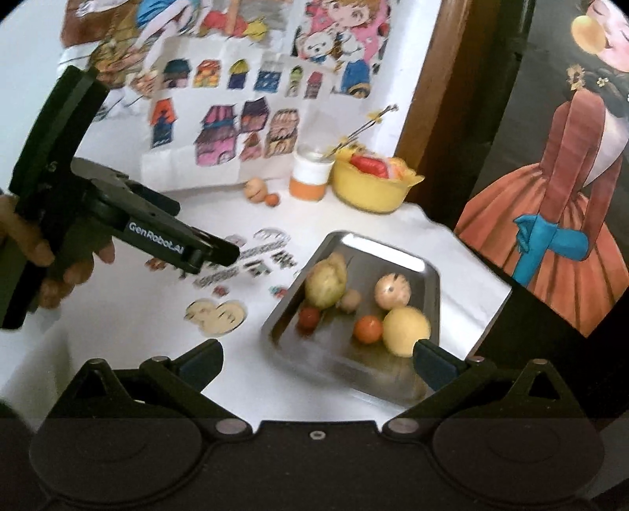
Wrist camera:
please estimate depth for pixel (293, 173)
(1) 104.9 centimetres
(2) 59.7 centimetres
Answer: 2
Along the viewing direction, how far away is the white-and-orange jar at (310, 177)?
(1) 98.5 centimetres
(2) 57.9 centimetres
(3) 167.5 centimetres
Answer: 2
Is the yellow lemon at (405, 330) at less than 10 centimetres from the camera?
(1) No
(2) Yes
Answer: 1
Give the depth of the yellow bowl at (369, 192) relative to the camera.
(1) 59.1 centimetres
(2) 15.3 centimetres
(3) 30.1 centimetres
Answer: 1
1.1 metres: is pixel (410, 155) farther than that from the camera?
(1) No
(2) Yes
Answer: 1
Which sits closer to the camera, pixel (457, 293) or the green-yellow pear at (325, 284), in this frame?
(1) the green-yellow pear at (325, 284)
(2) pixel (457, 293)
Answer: 1
